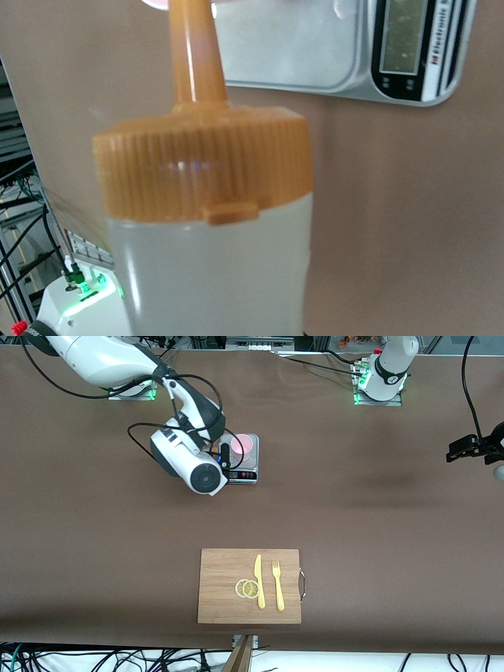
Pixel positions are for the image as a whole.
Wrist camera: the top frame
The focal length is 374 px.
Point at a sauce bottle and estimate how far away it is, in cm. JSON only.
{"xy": [214, 279], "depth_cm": 7.9}
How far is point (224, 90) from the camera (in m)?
0.09
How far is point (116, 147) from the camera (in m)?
0.08
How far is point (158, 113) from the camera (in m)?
0.39
